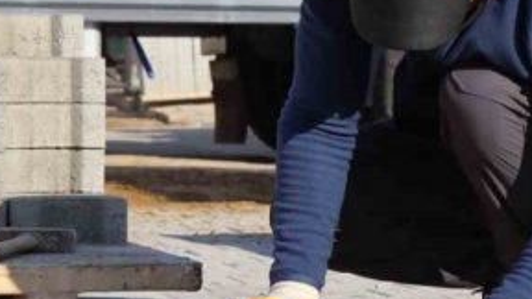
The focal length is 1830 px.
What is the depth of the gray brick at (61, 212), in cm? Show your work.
Edges: (6, 219), (128, 219)
Physical span ≈ 39.6 cm
Apparent span = 128 − 6 = 122 px
Distance = focal length × physical span / apparent span = 1830 × 39.6 / 122 = 594.0 cm
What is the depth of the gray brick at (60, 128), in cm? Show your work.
Edges: (4, 125), (105, 125)
Physical span ≈ 32.2 cm
Apparent span = 105 − 4 = 101 px
Distance = focal length × physical span / apparent span = 1830 × 32.2 / 101 = 583.4 cm
